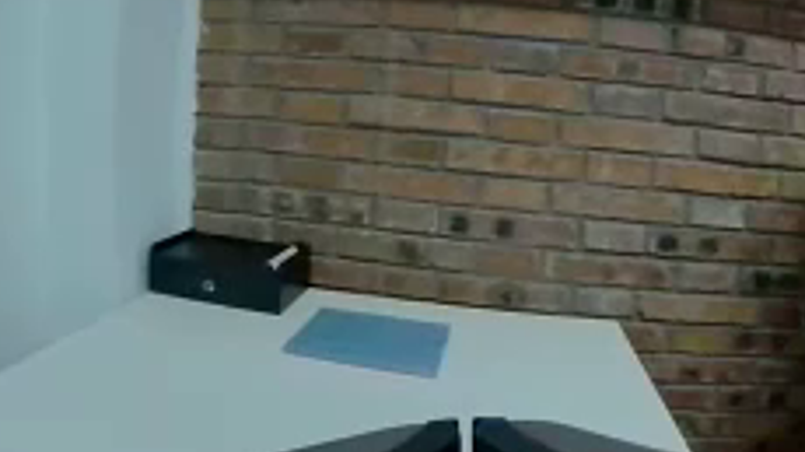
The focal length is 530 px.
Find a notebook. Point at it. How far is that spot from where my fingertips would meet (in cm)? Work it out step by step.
Where the fingertips would meet: at (494, 409), depth ≈ 11.0 cm
Notebook: at (369, 345), depth ≈ 73.5 cm
Ahead = object depth - fingertip depth = 73.5 - 11.0 = 62.5 cm
Right of the fingertips ≈ -13.6 cm
Down from the fingertips ≈ 20.6 cm
Straight-line distance = √(ahead² + right² + down²) = √(62.5² + (-13.6)² + 20.6²) = 67.2 cm
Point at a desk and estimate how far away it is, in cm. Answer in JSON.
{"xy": [243, 373], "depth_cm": 61.4}
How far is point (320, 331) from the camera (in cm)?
75.7
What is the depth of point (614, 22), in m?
0.870
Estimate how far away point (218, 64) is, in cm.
92.3
